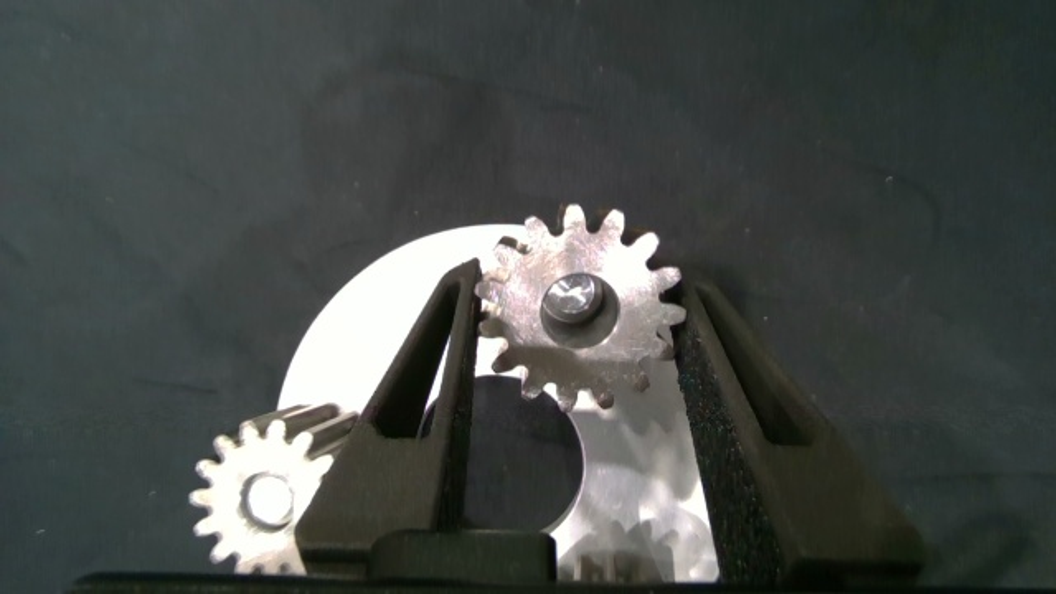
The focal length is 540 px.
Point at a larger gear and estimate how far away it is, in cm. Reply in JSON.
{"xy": [581, 355], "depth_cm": 10.3}
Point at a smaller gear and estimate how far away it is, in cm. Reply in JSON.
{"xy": [269, 469], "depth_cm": 13.8}
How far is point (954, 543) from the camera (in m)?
0.150
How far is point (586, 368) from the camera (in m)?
0.103
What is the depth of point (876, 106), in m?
0.156
